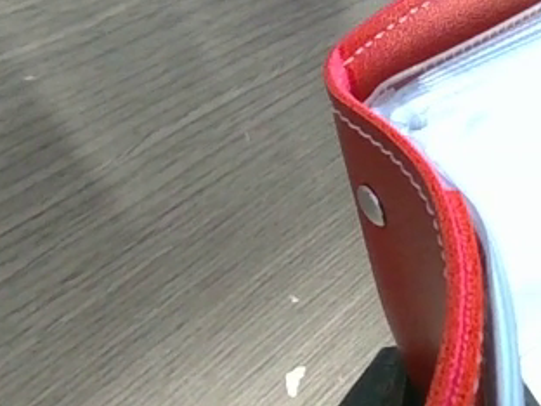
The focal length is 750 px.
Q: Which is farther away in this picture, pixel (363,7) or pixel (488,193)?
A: Pixel (363,7).
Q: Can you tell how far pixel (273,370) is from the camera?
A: 9.9 inches.
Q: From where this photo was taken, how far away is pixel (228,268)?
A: 9.7 inches.
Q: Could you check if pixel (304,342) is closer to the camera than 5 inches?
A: No.
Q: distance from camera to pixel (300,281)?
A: 10.3 inches.
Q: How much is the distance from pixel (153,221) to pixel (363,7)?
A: 4.8 inches.
